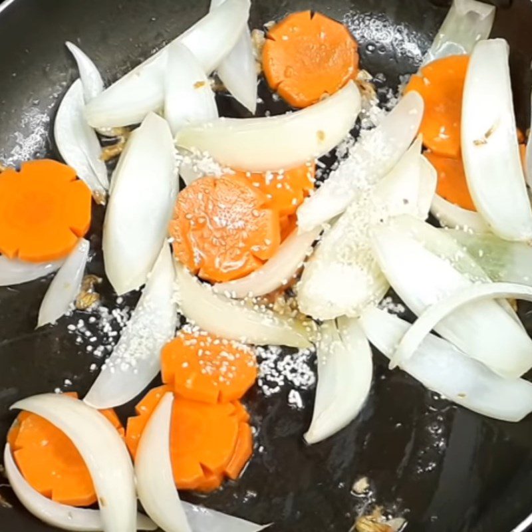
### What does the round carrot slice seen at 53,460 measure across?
About 37mm

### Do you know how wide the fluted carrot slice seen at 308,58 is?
About 36mm

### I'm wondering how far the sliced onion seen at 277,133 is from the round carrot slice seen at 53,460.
About 135mm

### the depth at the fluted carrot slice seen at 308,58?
About 483mm

